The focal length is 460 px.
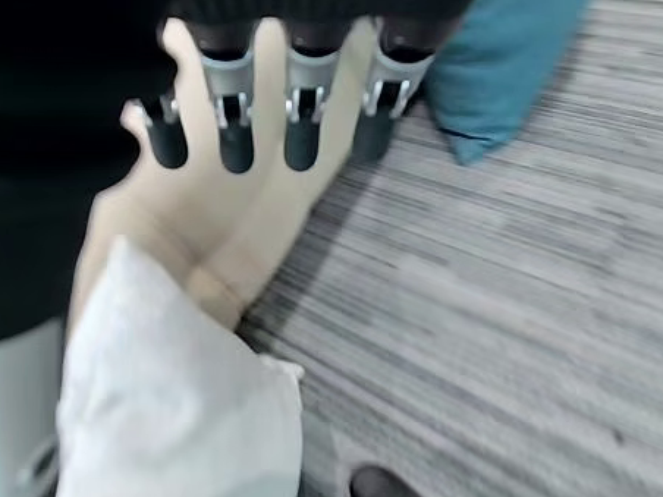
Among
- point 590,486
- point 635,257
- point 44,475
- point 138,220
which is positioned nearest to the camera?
point 44,475

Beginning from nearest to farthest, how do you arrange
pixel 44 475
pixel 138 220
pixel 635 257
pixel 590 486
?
pixel 44 475 < pixel 138 220 < pixel 590 486 < pixel 635 257

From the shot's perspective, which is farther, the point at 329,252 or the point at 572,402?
the point at 329,252

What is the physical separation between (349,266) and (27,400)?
642 millimetres

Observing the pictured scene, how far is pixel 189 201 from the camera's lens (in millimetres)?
451

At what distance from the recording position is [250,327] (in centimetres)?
69.2

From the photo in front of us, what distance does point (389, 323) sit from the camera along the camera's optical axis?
0.646 m

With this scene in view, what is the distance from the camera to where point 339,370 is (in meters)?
0.633

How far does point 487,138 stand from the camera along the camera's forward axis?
2.325ft

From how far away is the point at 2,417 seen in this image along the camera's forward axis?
5.9 centimetres

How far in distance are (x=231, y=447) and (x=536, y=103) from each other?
2.192 feet

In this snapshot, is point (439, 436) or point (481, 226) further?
point (481, 226)

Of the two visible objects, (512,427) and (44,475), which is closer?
(44,475)

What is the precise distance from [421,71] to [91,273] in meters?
0.361

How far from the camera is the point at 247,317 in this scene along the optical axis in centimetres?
70.2

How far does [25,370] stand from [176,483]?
31.2 cm

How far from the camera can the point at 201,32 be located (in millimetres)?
117

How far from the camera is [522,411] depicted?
22.62 inches

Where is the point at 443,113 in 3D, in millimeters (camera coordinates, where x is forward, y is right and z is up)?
(710, 165, 202)

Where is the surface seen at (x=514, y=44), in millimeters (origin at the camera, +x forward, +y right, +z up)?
(591, 220, 250)

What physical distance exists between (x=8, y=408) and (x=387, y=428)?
1.900ft

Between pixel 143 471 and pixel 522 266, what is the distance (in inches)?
20.55

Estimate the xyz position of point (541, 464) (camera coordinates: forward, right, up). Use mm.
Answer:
(550, 227, -235)
